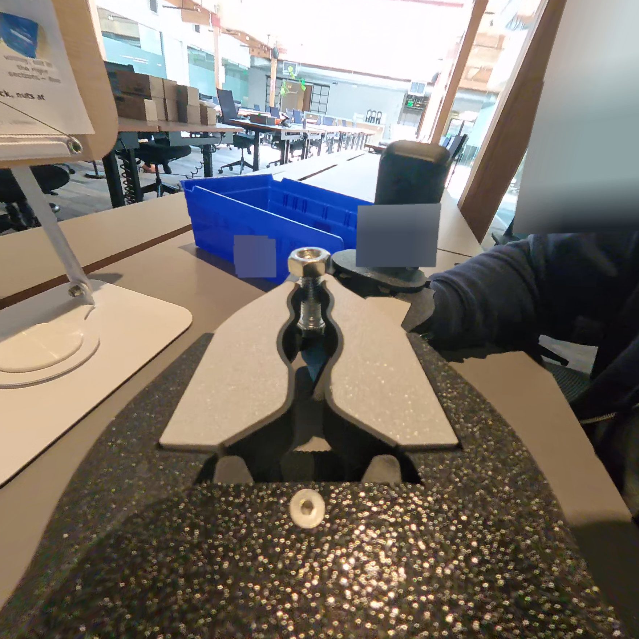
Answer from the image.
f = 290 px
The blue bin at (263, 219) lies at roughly 36.9cm from the camera.
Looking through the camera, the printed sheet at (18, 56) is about 21.0cm away.
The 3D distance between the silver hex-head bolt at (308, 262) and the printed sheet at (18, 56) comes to 30.1cm.
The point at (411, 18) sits 474.2cm from the camera.
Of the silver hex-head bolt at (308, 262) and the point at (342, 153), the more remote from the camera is the point at (342, 153).
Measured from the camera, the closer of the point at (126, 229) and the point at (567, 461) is the point at (567, 461).
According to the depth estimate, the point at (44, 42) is 22.3cm from the camera.
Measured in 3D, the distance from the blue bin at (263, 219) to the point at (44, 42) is 23.1cm.
